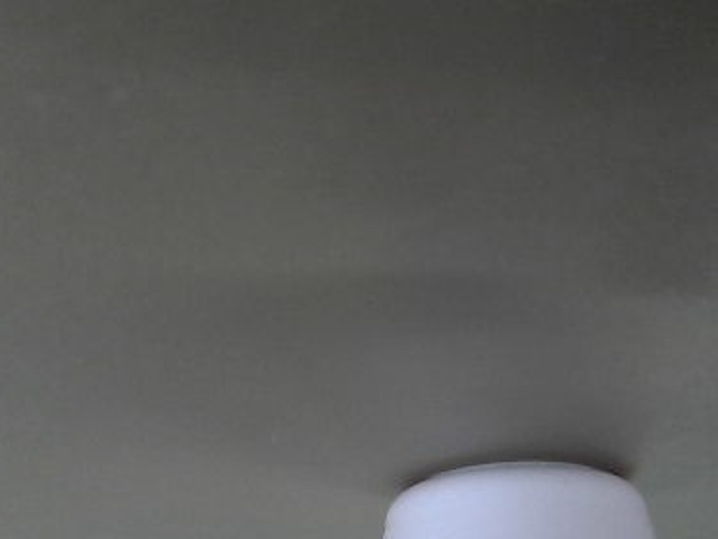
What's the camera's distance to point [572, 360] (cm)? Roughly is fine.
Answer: 13 cm
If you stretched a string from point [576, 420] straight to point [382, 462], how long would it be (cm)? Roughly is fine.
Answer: 4 cm
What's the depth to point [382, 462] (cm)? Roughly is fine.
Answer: 18 cm
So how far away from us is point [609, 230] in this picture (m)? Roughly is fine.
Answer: 0.10 m
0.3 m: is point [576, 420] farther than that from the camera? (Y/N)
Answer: N
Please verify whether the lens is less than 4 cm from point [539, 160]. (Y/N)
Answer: N
